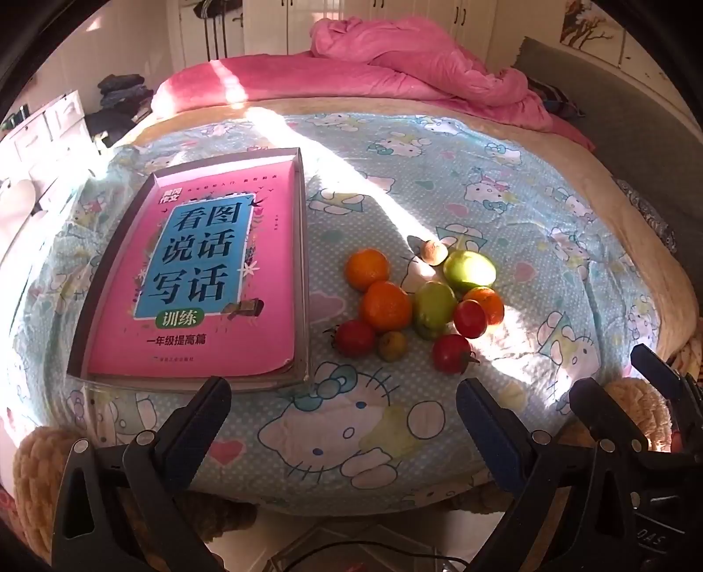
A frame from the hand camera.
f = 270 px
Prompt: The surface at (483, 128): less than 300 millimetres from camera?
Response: Nope

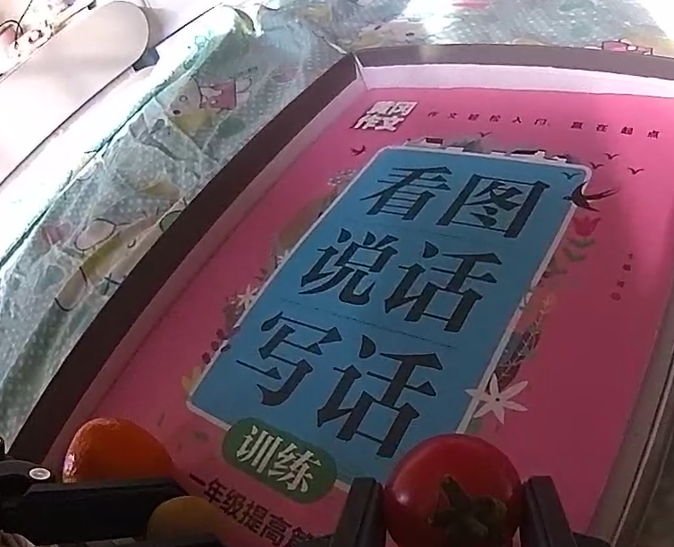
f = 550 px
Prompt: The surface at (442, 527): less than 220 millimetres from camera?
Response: Yep

